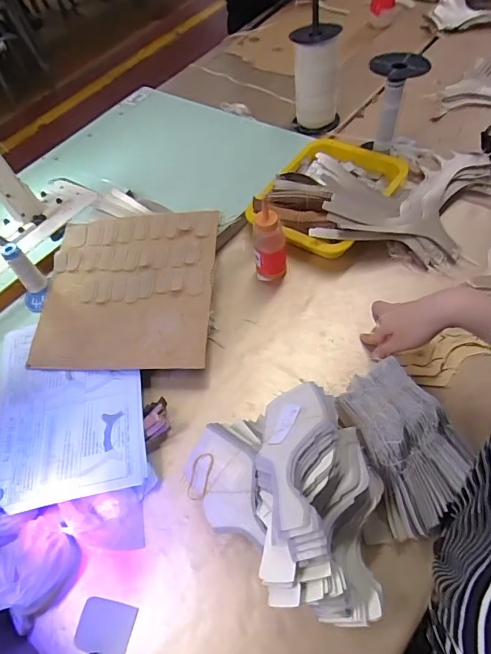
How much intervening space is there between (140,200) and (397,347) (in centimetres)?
53.3

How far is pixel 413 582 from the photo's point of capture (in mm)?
454

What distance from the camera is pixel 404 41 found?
114.8 centimetres

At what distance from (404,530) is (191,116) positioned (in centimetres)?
92.4

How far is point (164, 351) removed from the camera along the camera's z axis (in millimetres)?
612

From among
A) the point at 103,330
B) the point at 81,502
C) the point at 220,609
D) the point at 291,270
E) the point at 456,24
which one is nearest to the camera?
the point at 220,609

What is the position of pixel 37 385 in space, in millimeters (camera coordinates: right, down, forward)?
(-302, 86, 615)

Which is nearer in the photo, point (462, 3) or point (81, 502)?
point (81, 502)

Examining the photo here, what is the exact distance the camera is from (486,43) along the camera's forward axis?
0.996 m

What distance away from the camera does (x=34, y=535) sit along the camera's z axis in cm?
47.3

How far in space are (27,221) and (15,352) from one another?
27.9cm

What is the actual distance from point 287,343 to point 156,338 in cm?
19.0

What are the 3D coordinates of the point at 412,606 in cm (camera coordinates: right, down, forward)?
(17.1, 28.7, 44.4)

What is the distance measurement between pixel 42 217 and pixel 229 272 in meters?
0.372

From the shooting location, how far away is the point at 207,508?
1.531 feet

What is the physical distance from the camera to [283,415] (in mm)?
474

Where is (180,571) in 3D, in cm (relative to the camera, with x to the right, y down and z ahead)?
(-7.4, 27.9, 48.5)

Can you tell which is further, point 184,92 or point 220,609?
point 184,92

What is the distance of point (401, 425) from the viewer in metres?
0.462

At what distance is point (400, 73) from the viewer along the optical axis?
71.2 centimetres

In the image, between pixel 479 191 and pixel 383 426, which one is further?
pixel 479 191

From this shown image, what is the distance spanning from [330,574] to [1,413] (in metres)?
0.481

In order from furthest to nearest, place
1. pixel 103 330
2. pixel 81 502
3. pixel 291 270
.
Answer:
pixel 291 270 > pixel 103 330 > pixel 81 502
